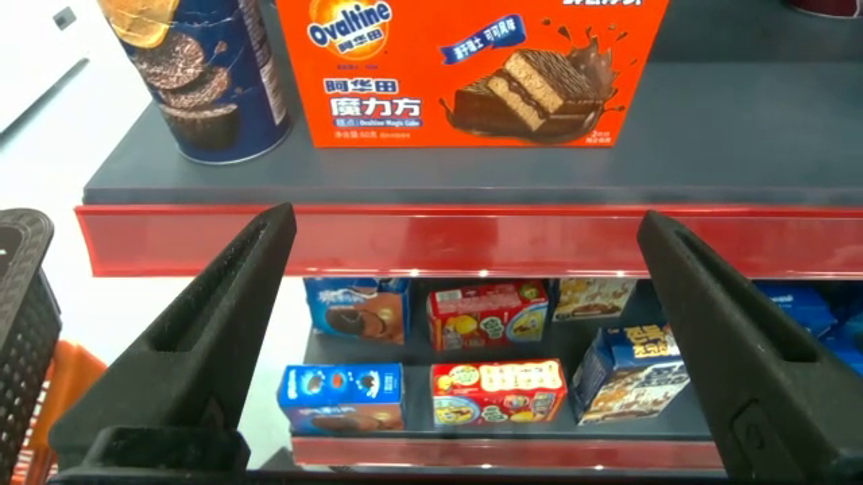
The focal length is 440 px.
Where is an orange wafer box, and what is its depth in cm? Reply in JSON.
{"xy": [464, 68], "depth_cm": 21.8}
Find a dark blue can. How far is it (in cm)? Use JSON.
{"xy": [209, 74], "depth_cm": 21.6}
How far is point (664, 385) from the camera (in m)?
0.47
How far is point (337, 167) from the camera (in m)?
0.24
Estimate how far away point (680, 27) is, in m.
0.35
